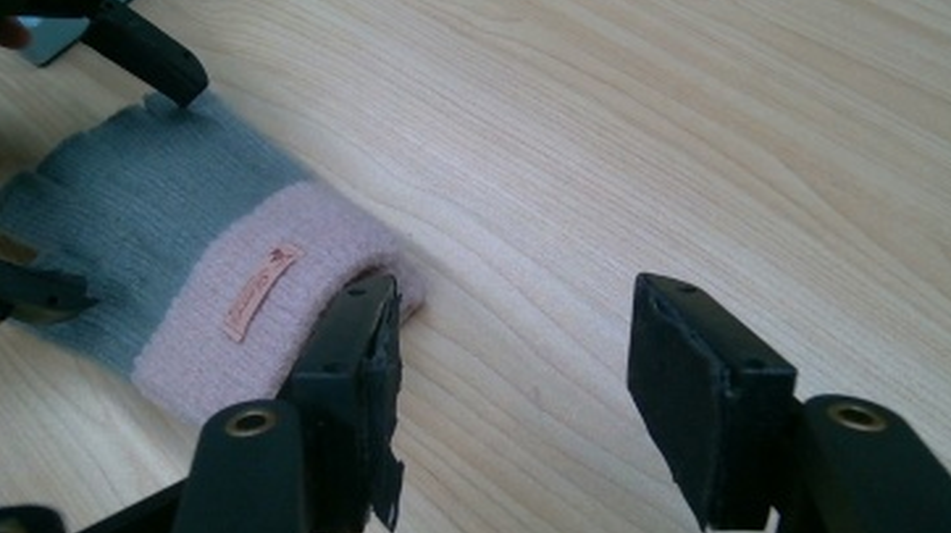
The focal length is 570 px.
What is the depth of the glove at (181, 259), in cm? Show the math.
Actual span ≈ 10.9 cm
Endpoints: (47, 338), (317, 181)
Apparent span = sqrt((317 - 47)^2 + (338 - 181)^2) = 312 px
Depth = focal length * actual span / apparent span = 570 * 10.9 / 312 = 19.9 cm
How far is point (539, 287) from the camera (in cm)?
20.5
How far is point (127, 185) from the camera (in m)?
0.209
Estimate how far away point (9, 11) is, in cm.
17.8
